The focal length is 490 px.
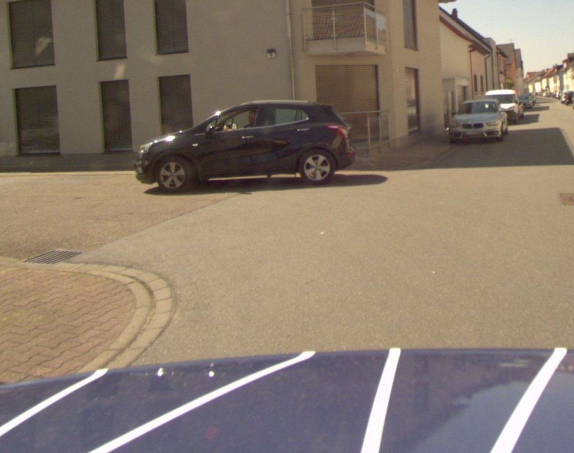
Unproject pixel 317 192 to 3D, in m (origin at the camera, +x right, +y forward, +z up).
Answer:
(0.59, 9.26, 0.61)

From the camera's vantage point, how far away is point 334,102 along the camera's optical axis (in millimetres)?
13344

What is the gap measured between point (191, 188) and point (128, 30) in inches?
318

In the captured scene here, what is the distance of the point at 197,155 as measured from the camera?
9.27 m

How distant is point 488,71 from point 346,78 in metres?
30.9

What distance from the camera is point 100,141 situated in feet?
54.5

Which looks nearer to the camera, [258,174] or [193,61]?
[258,174]

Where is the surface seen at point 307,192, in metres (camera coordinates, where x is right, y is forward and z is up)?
(0.41, 9.37, 0.61)

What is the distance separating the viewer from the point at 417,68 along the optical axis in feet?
52.7

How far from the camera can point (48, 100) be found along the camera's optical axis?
57.2 ft

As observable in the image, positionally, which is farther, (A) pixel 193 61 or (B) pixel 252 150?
(A) pixel 193 61

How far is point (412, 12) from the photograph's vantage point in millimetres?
15599

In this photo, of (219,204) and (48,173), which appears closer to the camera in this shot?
(219,204)

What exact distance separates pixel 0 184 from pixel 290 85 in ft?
25.6

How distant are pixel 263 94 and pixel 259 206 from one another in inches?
234

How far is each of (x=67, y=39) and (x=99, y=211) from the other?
957 cm

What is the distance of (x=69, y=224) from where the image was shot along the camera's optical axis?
8.67 metres

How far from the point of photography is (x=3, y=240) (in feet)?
26.6

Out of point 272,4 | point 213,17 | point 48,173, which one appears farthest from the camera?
point 48,173

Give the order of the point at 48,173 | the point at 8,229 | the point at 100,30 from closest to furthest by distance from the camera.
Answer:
the point at 8,229 → the point at 100,30 → the point at 48,173

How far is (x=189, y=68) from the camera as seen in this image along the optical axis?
564 inches

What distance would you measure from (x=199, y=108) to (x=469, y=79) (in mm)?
18699

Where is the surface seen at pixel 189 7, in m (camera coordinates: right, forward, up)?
(-2.79, 13.88, 6.19)
